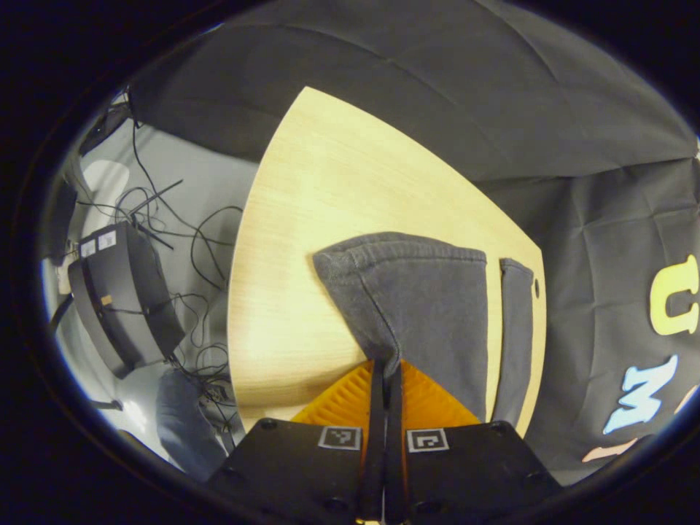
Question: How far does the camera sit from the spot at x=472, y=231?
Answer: ~290 mm

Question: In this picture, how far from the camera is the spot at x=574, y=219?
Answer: ~655 mm

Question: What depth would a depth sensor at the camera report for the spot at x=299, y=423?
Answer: ~67 mm

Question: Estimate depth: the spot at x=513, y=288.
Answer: ~340 mm

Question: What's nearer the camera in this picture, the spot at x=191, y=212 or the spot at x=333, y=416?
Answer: the spot at x=333, y=416

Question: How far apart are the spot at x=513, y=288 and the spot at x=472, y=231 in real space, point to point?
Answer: ~168 mm

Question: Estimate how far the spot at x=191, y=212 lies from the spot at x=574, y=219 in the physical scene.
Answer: ~1639 mm

